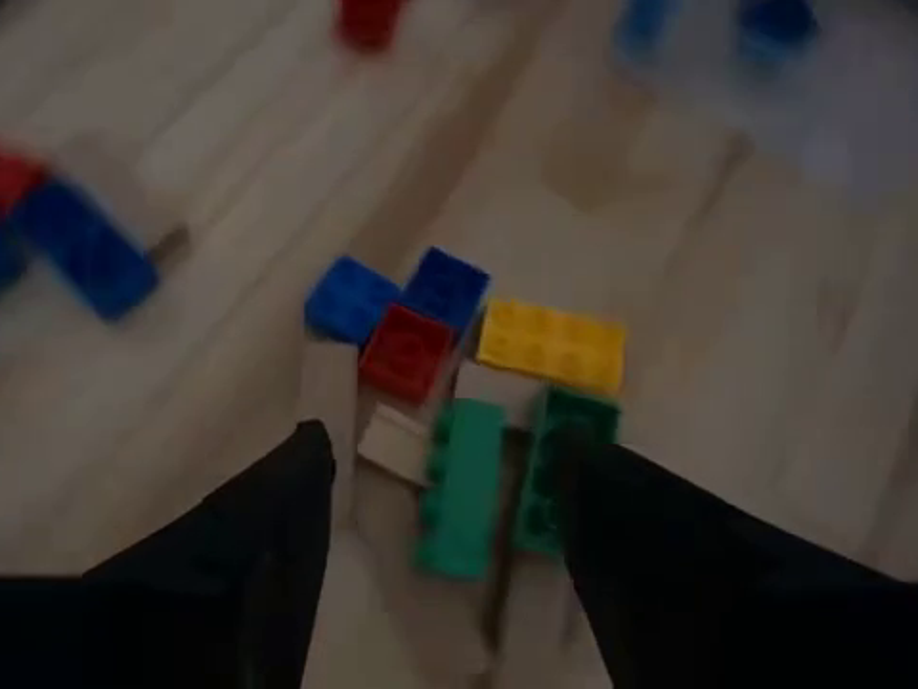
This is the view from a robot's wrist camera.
am I lined up on the red brick at column 408, row 355 to within 50mm
a: No
b: Yes
Answer:
b
How much farther forward along the gripper's pointing direction is the red brick at column 408, row 355 than the fingertips?
a: 334mm
b: 153mm
Answer:
b
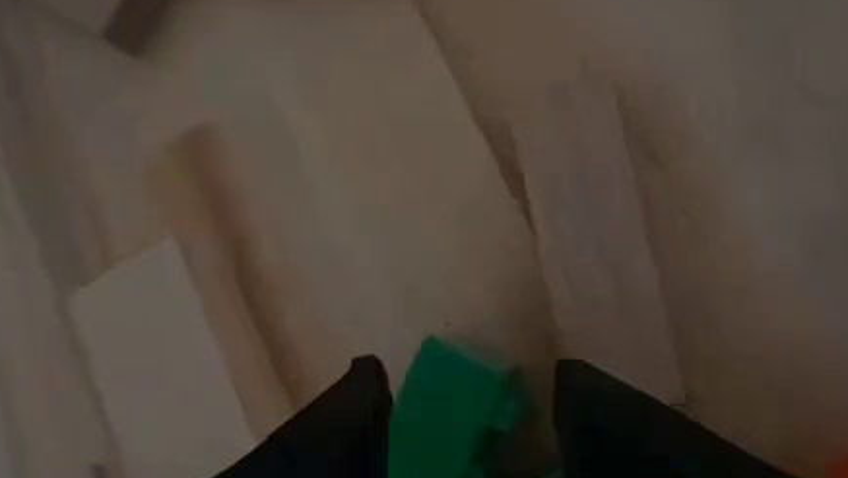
am I lined up on the green studded brick at column 451, row 434 to within 40mm
a: Yes
b: No
Answer:
a
How much farther forward along the gripper's pointing direction is the green studded brick at column 451, row 434 than the fingertips?
Answer:
17mm.
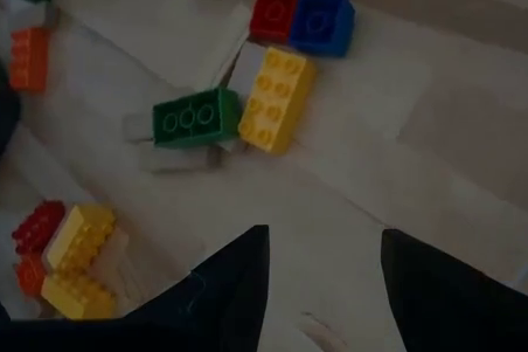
am I lined up on the yellow brick at column 277, row 97 to within 10mm
a: No
b: Yes
Answer:
a
How much farther forward along the gripper's pointing direction is the green brick at column 195, row 117 than the fingertips?
a: 233mm
b: 162mm
Answer:
b
